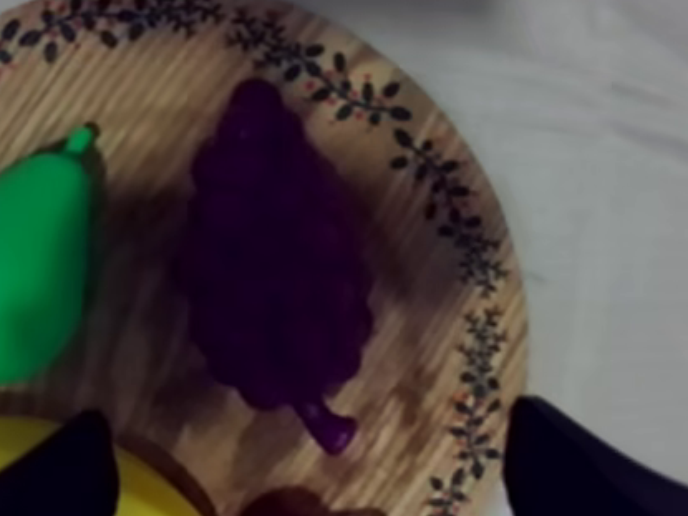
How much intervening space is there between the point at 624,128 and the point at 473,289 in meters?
0.107

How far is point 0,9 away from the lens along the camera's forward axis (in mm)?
206

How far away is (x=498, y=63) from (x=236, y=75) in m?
0.108

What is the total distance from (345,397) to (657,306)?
162 mm

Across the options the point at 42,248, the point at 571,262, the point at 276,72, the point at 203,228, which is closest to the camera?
the point at 42,248

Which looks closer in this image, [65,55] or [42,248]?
[42,248]

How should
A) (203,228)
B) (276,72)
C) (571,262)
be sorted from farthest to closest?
(571,262)
(276,72)
(203,228)

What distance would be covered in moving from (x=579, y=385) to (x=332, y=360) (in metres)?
0.141

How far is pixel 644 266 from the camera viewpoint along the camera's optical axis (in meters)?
0.286

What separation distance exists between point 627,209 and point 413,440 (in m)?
0.144

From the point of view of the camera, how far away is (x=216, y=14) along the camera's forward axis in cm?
22.2

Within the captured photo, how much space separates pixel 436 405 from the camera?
0.865 ft

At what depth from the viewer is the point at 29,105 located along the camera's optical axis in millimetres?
211

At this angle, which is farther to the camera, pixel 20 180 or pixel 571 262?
pixel 571 262

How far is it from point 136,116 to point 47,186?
47 millimetres

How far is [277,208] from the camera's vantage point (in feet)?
0.669

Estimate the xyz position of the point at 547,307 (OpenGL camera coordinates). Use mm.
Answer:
(91, -22, -277)

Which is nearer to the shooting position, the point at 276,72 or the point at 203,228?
the point at 203,228

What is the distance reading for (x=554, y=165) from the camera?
0.268 meters

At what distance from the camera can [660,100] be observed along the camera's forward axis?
10.91 inches

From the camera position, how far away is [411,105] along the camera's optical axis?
243 millimetres

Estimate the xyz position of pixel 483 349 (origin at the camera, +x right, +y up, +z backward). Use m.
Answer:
(0.058, -0.038, -0.263)

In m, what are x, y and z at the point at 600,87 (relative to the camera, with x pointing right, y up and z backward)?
(0.116, 0.078, -0.269)
